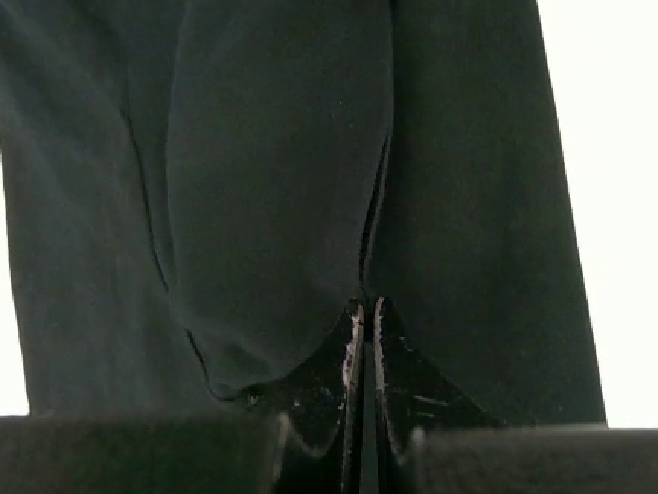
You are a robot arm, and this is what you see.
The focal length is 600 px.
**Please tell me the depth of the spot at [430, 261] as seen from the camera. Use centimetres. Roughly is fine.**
17 cm

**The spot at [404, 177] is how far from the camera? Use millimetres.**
166 mm

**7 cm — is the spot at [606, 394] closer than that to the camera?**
no

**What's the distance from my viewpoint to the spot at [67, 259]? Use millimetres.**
230 mm

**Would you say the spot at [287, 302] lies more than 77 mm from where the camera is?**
yes

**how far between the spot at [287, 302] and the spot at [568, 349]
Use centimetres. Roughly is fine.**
8 cm

